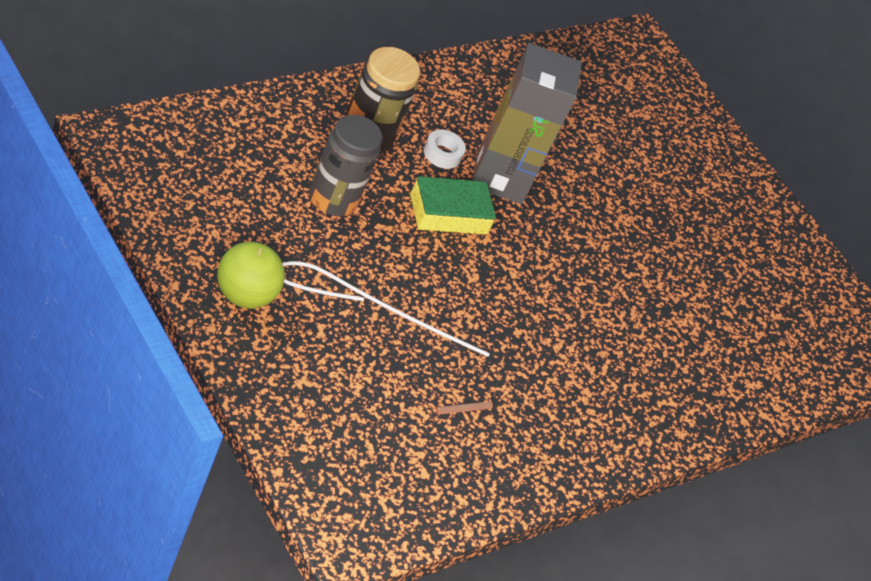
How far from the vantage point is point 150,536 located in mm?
1660

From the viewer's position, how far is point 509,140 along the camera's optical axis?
2.368m

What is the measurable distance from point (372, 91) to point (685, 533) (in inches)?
40.41

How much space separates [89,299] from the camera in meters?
1.658

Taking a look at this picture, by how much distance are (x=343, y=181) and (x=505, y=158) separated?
23.6 centimetres

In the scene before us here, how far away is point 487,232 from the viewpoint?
2384 mm

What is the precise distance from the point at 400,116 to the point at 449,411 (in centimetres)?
41.8

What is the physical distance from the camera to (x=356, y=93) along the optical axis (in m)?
2.370

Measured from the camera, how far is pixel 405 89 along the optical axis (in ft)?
7.666

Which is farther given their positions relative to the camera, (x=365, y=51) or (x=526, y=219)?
(x=365, y=51)

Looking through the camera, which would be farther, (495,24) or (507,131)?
(495,24)

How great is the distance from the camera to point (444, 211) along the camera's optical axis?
2.342 meters

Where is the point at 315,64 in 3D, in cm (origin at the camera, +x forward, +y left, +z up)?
(343.7, 22.0, 41.4)

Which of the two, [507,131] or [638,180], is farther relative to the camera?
[638,180]

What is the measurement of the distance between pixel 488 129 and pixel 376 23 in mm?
1172

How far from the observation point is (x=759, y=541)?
302.8 centimetres

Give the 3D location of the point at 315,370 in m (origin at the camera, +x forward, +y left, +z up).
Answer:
(2.156, 0.138, -0.092)

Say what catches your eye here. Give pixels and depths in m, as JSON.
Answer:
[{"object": "box", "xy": [526, 122], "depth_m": 2.343}]
